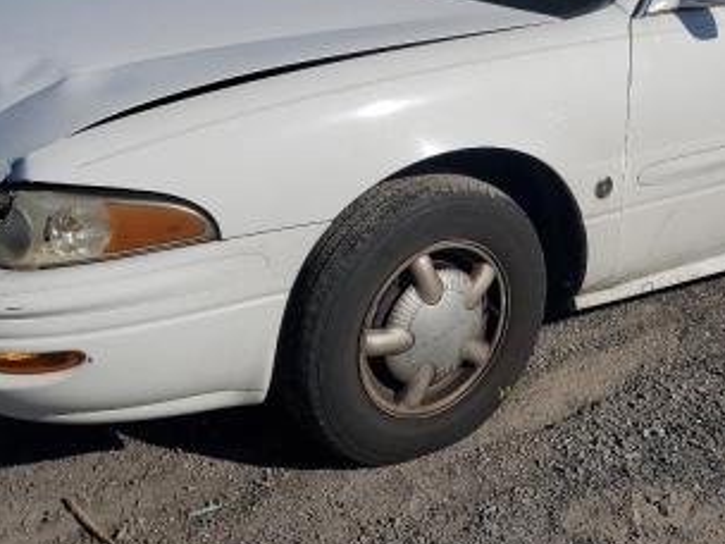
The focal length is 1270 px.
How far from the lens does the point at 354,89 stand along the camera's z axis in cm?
282

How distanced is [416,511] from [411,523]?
0.17ft

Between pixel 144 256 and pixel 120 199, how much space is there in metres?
0.13

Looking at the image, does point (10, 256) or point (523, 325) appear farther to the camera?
point (523, 325)

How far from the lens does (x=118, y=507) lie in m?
3.02

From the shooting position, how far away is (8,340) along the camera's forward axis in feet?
8.58

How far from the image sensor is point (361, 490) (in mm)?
3085

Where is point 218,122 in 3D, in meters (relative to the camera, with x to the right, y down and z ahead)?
(-0.30, -0.31, 2.68)

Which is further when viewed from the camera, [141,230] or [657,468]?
[657,468]

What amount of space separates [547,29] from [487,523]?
1201mm

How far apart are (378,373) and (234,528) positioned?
1.59 feet

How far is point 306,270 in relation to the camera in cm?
284

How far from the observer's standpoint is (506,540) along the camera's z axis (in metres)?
2.90

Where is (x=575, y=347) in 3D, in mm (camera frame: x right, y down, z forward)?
(640, 226, 3799)

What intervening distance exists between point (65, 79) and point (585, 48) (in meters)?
1.23

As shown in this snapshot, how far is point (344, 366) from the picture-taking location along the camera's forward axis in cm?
293

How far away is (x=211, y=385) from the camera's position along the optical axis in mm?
2842

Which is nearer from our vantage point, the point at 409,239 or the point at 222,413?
the point at 409,239

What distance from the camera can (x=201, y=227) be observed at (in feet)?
8.80

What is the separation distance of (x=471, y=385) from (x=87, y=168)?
1.15 metres

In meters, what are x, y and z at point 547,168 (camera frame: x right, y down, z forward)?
(0.46, -0.26, 3.11)
